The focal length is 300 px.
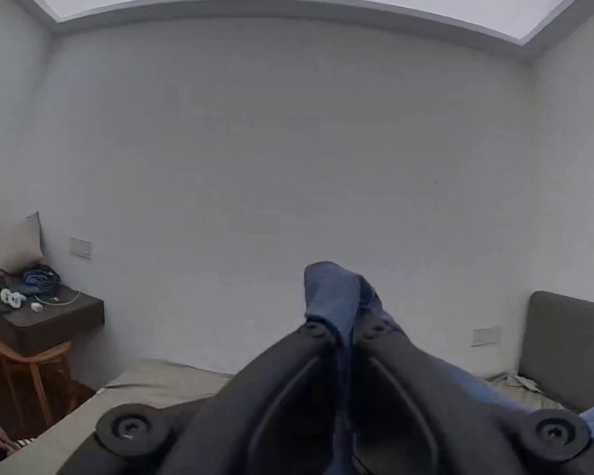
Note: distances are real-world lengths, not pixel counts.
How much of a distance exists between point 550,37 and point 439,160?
3.020 ft

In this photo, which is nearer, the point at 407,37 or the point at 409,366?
the point at 409,366

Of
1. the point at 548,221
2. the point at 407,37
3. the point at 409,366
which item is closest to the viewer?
the point at 409,366

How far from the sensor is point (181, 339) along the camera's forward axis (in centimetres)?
134.2

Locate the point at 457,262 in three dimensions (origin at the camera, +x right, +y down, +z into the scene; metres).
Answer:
(0.790, 0.151, 1.329)

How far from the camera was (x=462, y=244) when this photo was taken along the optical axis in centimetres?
132.3

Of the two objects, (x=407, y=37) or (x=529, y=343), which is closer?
(x=529, y=343)

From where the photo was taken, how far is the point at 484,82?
4.185 feet

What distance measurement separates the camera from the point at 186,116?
4.213 ft

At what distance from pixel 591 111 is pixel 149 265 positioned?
2143 mm

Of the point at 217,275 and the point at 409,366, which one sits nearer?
the point at 409,366

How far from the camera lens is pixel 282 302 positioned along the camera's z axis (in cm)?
133.2

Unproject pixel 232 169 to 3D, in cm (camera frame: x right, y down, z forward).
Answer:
(-29.4, -29.8, 129.9)

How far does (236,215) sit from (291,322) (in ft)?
1.768

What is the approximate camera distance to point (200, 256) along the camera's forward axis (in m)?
1.319

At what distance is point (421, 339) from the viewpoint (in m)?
1.348

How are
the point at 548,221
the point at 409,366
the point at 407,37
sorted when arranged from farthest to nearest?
the point at 407,37
the point at 548,221
the point at 409,366

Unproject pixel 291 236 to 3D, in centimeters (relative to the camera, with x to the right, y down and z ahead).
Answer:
(-2.6, -0.5, 131.7)

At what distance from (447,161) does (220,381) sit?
1.546 meters

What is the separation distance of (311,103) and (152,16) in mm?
1111

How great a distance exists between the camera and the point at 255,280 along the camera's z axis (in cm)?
132.6

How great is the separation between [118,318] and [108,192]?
0.621m

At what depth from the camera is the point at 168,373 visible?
128.9 cm
